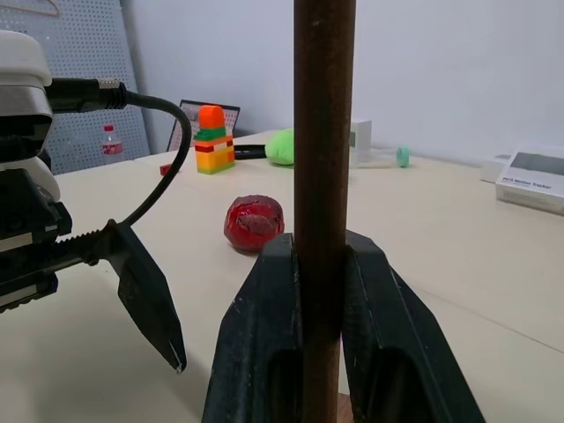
**The point at <297, 223> — depth?
(a) 8.1 cm
(b) 13.8 cm**
(a) 8.1 cm

**Please give distance of the point at <55, 256> from the rod at <324, 132>.
(a) 7.8 cm
(b) 4.1 cm
(c) 14.6 cm
(d) 2.2 cm**
(c) 14.6 cm

**Okay, how far behind the point at <330, 200> does the point at <166, 293> sit?
(a) 11.4 cm
(b) 3.6 cm
(c) 2.0 cm
(d) 6.4 cm**
(d) 6.4 cm

**From the camera's point of view, is the point at <55, 256> or the point at <256, 294> farther away?
(a) the point at <55, 256>
(b) the point at <256, 294>**
(a) the point at <55, 256>

**Checking: how far is the point at <330, 200> from the point at <166, 293>?
(a) 2.7 cm
(b) 5.0 cm
(c) 17.2 cm
(d) 9.2 cm**
(d) 9.2 cm

**Work out how far the rod at <324, 132> is from the camera's viewpoint.
(a) 7.3 cm
(b) 2.4 cm
(c) 5.0 cm
(d) 3.5 cm**
(a) 7.3 cm

**Identify the one closer to the camera: the point at <333, 411> or the point at <342, 138>.
(a) the point at <333, 411>
(b) the point at <342, 138>**
(b) the point at <342, 138>

**Estimate the real-world distance between the point at <342, 138> and the point at <256, 294>.
(a) 7.6 cm
(b) 3.7 cm
(c) 0.9 cm
(d) 1.8 cm**
(b) 3.7 cm

